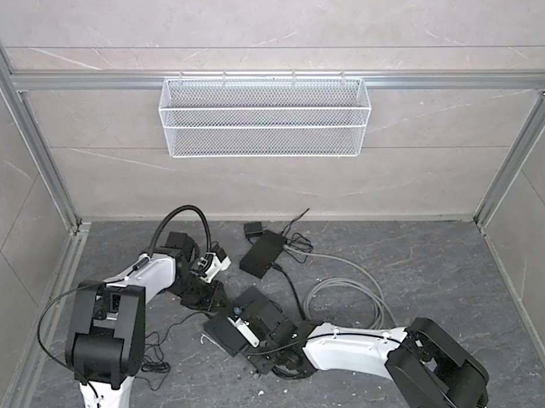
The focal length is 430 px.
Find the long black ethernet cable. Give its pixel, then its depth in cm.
(273, 264), 111.6 cm
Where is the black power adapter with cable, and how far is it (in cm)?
(253, 229), 121.8 cm
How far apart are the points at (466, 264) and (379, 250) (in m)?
0.23
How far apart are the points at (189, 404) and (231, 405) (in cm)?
8.7
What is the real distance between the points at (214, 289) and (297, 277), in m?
0.26
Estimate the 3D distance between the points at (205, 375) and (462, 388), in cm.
55.5
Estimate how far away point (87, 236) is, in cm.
120.8
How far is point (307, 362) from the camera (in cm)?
70.2
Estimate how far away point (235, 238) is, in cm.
119.4
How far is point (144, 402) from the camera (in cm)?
89.9
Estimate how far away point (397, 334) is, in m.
0.58
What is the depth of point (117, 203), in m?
1.23
